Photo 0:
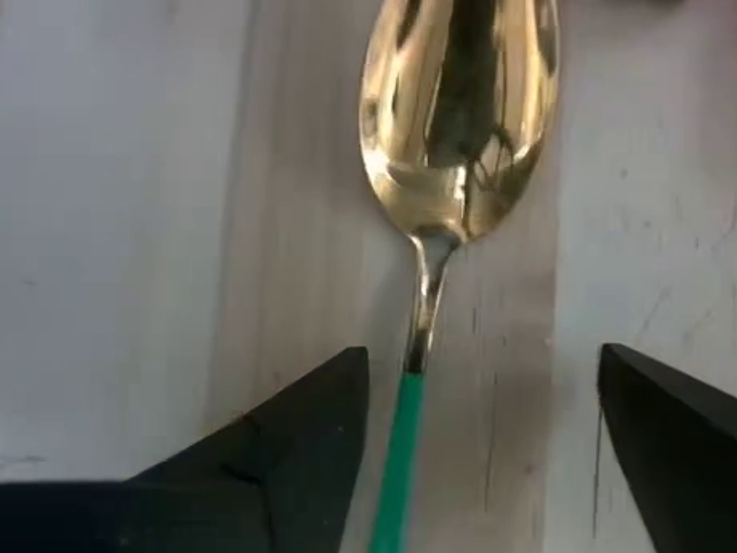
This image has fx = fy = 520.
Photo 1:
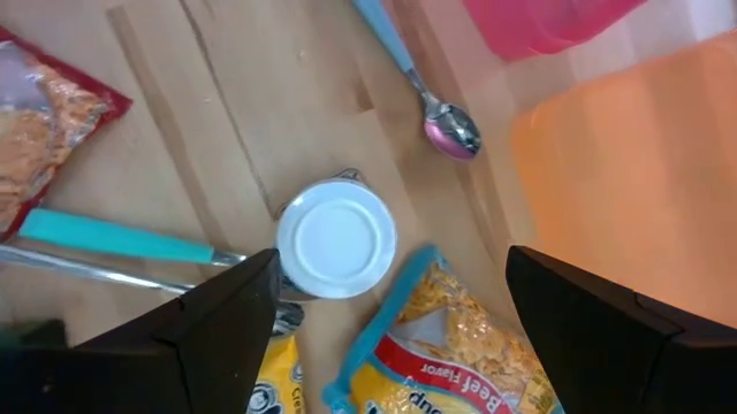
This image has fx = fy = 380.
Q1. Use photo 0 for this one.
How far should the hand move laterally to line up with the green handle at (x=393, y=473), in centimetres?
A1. 2.2 to the left

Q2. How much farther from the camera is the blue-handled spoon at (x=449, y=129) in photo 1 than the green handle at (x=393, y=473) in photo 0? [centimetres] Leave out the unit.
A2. 12.6

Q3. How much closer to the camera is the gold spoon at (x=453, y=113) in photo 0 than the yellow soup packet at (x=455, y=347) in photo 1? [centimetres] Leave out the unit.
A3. 11.2

